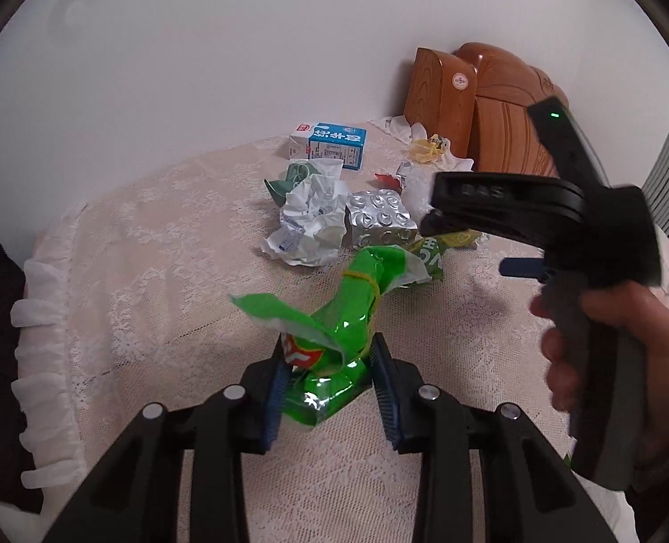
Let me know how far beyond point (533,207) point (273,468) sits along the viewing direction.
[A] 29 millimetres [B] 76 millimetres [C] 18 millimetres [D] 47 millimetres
D
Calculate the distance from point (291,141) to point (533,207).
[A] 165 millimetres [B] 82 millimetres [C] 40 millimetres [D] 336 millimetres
D
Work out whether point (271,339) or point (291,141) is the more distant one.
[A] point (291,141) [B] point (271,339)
A
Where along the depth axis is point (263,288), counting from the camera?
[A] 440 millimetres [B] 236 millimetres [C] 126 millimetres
B
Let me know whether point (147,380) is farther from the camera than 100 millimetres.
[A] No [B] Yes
B
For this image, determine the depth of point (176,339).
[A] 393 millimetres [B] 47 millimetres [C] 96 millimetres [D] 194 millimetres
D
